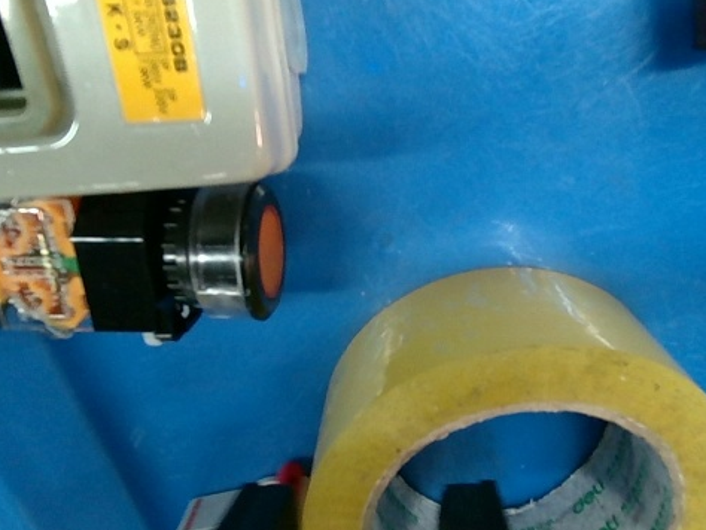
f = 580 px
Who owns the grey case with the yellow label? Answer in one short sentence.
The photo can't tell us who owns it.
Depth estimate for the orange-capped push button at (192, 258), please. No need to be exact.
14 centimeters.
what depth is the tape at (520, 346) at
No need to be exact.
12 centimeters.
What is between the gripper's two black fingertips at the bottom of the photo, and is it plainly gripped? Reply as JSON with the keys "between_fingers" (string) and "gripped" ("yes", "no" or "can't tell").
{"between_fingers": "the wall of a roll of tape", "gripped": "can't tell"}
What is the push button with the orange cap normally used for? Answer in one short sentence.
It is pressed to switch or control electrical equipment.
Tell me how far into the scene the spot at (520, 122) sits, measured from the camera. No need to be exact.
15 centimeters.
